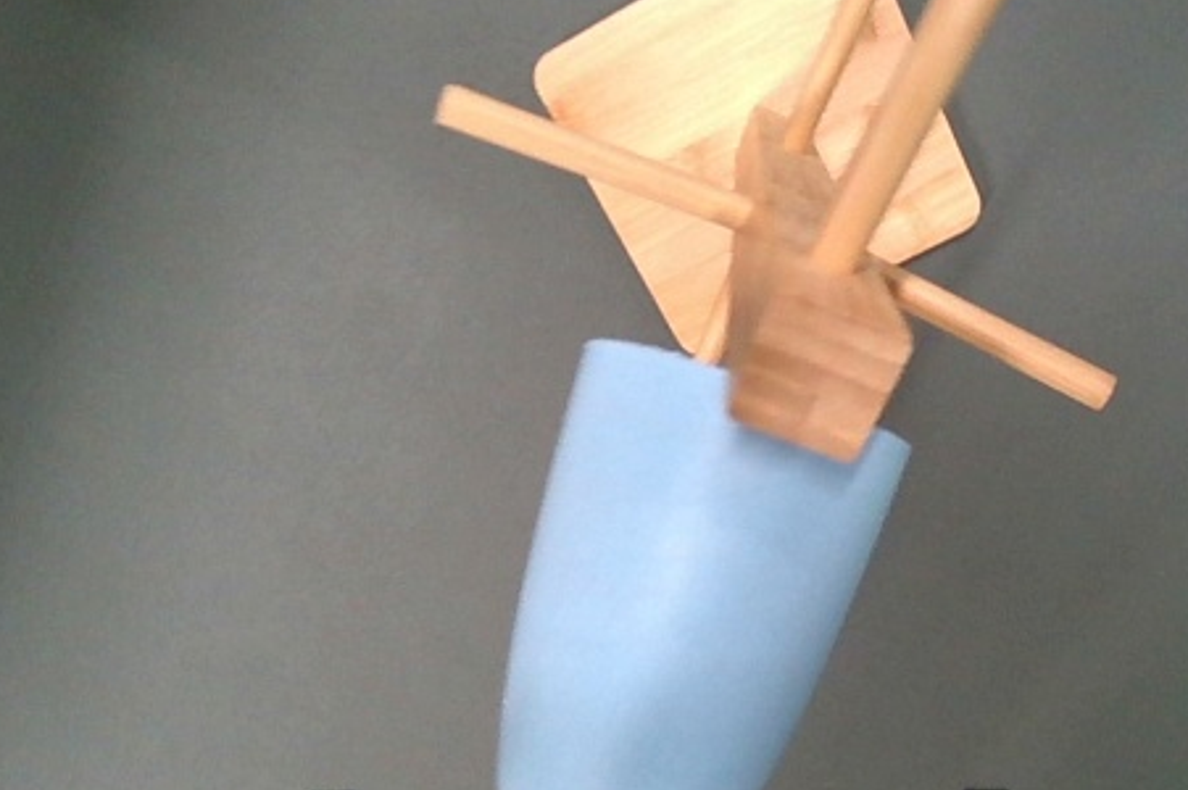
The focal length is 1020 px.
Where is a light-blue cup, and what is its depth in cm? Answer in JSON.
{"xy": [704, 543], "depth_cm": 19.7}
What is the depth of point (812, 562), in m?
0.202
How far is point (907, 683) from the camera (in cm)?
60.8
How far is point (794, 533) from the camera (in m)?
0.198
